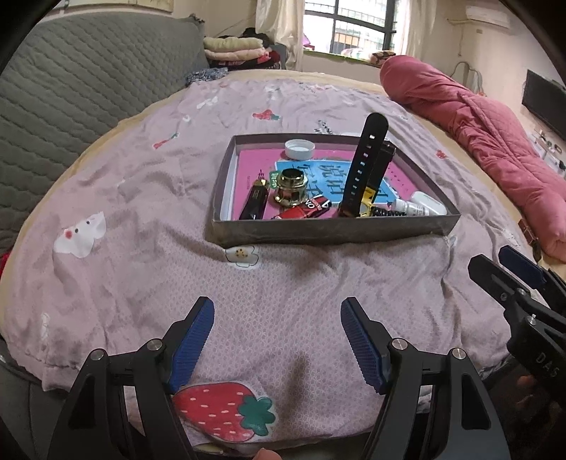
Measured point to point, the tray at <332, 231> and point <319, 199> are 5 cm apart.
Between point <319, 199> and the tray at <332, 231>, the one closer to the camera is the tray at <332, 231>.
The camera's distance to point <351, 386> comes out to 13 cm.
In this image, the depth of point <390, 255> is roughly 22 cm.
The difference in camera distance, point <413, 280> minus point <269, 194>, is -6 cm.
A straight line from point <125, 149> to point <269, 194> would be 37 cm long.
